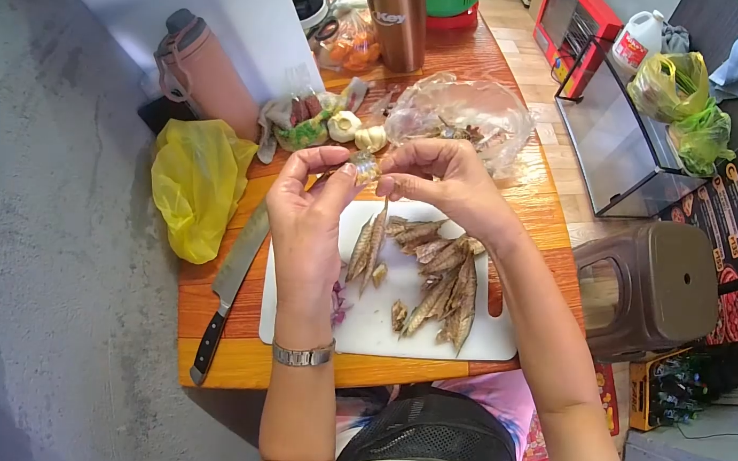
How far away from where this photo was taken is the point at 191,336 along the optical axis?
408 millimetres

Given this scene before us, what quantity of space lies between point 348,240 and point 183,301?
26.3cm

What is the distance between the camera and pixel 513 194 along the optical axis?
416mm

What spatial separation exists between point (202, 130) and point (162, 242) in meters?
0.183

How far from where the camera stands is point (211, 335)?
0.394 metres

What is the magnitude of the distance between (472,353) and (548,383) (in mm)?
99

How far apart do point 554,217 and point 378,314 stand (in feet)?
0.884

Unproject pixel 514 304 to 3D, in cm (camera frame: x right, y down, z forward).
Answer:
(15.2, 7.5, 31.4)

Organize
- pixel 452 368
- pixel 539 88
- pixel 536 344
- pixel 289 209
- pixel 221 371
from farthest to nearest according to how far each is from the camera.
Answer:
pixel 539 88 → pixel 221 371 → pixel 452 368 → pixel 536 344 → pixel 289 209

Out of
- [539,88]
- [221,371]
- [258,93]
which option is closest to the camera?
[221,371]

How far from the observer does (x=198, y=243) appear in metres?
0.419

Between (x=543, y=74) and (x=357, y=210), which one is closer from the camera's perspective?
(x=357, y=210)

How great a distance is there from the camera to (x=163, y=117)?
384 millimetres

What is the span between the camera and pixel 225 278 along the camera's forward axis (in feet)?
1.400

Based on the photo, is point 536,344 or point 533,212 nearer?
point 536,344

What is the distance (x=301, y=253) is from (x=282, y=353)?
0.319 ft

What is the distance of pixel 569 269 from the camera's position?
0.368 metres

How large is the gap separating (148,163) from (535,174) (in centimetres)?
55.8

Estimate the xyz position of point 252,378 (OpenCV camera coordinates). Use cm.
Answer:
(-16.0, 19.6, 39.3)

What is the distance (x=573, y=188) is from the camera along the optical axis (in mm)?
1137

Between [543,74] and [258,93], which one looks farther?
[543,74]

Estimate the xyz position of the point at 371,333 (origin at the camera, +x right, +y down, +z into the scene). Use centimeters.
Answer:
(0.3, 12.3, 38.3)

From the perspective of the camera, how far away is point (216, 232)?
42.8 cm
